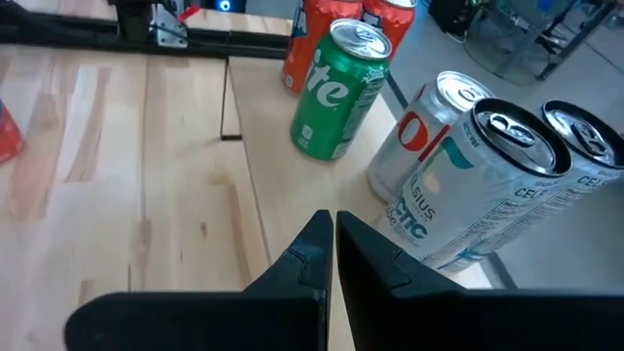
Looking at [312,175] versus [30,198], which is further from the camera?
[30,198]

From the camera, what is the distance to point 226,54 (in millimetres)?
619

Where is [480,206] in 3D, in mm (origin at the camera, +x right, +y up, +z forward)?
(88, -17, 162)

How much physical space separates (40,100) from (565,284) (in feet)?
6.95

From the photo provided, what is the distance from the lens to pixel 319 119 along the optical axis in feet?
0.94

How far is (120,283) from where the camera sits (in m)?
0.34

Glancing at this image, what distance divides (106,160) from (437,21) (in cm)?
366.7

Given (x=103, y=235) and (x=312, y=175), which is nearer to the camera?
(x=312, y=175)

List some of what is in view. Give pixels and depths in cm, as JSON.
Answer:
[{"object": "tall cans", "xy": [487, 185], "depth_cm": 15.3}]

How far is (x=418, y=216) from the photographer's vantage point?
192mm

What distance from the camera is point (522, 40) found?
9.756 feet

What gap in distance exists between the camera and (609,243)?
6.043ft

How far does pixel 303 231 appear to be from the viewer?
0.09m

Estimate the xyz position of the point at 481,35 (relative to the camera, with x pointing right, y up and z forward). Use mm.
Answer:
(1772, 1415, 3240)

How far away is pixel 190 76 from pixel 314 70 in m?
0.38

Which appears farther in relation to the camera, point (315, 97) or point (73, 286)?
point (73, 286)

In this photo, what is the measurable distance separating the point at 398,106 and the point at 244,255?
1.99 m

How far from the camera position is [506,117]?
0.17 meters
